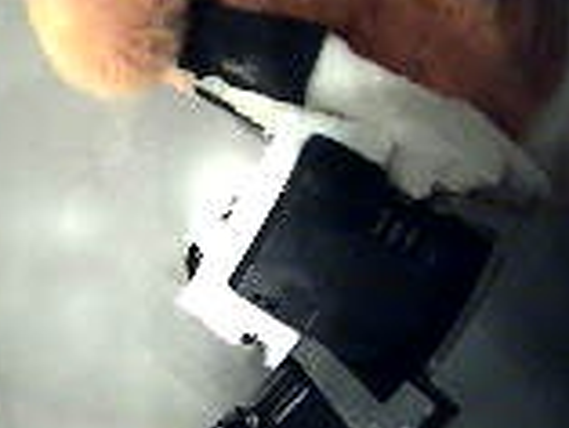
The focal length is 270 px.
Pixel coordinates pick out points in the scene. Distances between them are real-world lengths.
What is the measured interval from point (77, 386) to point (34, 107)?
0.621 feet

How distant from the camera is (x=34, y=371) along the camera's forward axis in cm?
11.9

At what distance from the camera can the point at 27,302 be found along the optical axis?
120mm

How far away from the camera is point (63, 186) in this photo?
0.386 feet

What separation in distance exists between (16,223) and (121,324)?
108 mm

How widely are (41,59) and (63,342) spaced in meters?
0.198

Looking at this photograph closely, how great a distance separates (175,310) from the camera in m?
0.112

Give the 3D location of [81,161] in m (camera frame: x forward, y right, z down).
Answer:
(0.117, -0.106, -0.028)

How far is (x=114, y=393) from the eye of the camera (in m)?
0.113

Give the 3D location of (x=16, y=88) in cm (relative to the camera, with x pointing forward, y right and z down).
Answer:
(12.3, -19.0, -9.6)

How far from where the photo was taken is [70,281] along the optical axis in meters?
0.117

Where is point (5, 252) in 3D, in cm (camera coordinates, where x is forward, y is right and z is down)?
(12.2, -18.7, 3.3)

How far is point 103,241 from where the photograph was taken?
0.378 feet

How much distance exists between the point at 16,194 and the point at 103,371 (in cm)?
13.2

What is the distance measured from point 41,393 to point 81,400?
0.148ft

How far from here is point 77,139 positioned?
0.117 metres

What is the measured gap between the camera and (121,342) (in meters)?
0.114

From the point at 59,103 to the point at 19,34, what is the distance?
114 millimetres
